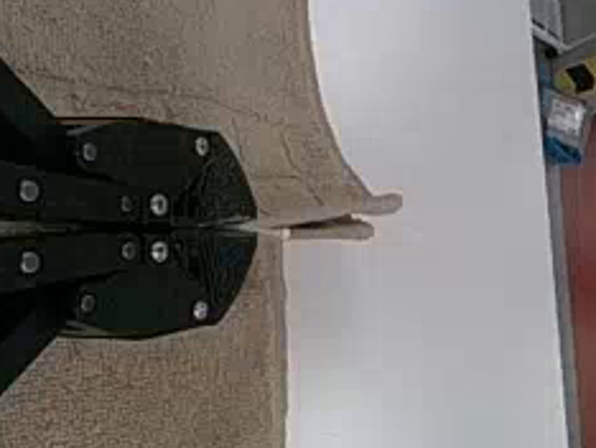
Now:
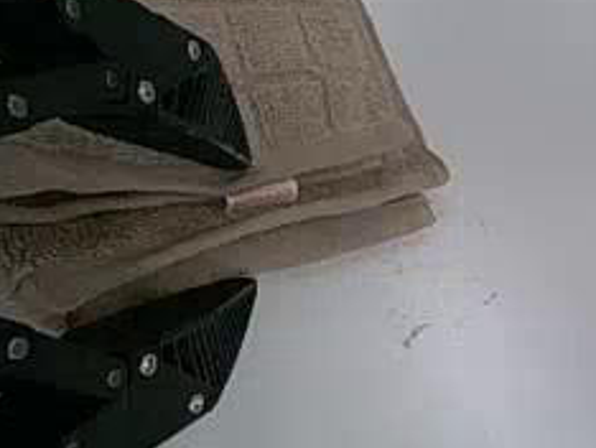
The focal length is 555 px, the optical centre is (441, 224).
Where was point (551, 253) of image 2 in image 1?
out of view
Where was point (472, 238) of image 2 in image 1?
out of view
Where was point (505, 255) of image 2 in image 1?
out of view
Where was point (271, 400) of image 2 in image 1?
out of view
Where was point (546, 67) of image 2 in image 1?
out of view
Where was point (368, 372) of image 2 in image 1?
out of view
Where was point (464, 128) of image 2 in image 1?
out of view
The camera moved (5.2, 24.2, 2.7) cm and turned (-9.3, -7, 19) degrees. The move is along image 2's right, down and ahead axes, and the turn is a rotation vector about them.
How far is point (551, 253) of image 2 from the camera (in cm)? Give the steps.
Match in image 1: out of view, so can't triangulate
Estimated depth ≈ 31.1 cm
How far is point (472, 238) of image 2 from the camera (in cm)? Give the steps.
Match in image 1: out of view, so can't triangulate
Estimated depth ≈ 27.8 cm
